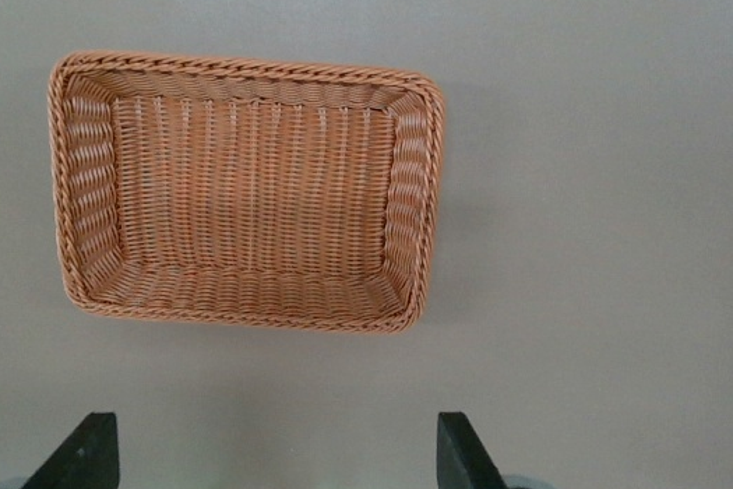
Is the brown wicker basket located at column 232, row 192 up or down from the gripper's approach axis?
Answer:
up
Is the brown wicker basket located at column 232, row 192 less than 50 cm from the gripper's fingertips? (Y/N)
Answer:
Y
